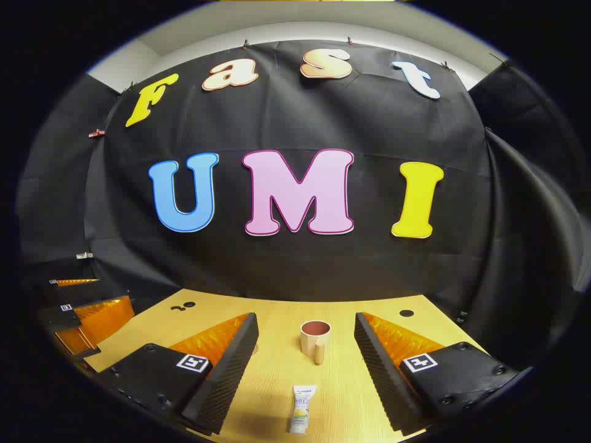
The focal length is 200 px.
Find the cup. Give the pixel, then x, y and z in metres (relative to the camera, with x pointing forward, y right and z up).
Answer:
[314,339], at (0.384, 0.042, -0.312)

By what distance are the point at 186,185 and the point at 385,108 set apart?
76.8 centimetres

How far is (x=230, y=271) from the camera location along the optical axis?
0.740 m

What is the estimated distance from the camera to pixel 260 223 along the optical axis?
646 millimetres

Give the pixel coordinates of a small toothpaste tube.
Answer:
(301, 408)

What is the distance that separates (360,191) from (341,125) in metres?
0.258

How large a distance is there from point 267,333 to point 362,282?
40.5 centimetres

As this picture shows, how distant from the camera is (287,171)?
60.9 centimetres

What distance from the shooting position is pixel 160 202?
0.643 metres

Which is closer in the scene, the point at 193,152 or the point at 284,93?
the point at 284,93

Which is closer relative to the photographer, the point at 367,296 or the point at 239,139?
the point at 239,139

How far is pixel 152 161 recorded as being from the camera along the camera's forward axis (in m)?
0.605

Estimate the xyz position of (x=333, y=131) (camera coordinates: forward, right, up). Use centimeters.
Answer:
(57.6, 11.9, 33.1)

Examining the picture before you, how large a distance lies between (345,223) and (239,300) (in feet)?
1.848

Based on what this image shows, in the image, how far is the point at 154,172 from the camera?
614 mm

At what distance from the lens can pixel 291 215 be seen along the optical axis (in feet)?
2.094

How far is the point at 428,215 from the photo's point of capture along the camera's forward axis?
60.0cm

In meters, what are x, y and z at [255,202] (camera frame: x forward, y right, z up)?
(0.632, -0.129, 0.072)

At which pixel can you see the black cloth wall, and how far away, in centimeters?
(305,264), 68.7 centimeters
